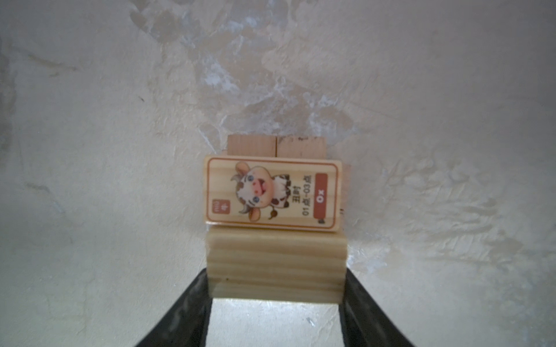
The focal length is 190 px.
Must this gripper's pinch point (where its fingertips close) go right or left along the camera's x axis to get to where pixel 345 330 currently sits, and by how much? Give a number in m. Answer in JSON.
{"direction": "right", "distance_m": 0.031}

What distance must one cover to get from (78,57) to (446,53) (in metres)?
0.234

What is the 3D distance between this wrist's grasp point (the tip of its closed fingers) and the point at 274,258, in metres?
0.018

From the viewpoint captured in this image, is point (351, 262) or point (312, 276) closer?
point (312, 276)

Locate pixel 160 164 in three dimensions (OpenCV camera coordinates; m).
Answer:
(-0.076, -0.004, 0.131)

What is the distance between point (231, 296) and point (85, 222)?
124 mm

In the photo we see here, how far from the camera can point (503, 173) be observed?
12.2 centimetres

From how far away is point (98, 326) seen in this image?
0.140m

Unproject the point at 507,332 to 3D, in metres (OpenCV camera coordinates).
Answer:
(0.152, 0.099, 0.128)

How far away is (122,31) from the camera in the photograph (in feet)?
0.415

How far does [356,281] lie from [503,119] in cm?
13.3

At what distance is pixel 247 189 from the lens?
8.4 cm

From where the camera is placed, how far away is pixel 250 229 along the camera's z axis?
0.086 meters

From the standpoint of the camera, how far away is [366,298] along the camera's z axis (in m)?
0.073

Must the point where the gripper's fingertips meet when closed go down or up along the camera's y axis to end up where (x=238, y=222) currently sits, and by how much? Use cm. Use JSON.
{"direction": "up", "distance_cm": 2.9}

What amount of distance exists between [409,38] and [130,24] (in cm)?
17.5

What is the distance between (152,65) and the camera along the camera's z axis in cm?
12.7

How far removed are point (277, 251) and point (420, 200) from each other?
0.101 m

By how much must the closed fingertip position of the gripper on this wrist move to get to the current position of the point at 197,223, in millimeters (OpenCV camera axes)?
(-51, -17, 38)

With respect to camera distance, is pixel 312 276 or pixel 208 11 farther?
pixel 208 11

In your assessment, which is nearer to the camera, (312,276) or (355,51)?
(312,276)

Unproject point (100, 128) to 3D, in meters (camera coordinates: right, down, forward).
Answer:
(-0.117, -0.026, 0.131)

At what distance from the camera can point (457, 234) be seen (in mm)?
125

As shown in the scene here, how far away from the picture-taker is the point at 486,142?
0.397ft

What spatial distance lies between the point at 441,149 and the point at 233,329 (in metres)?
0.176
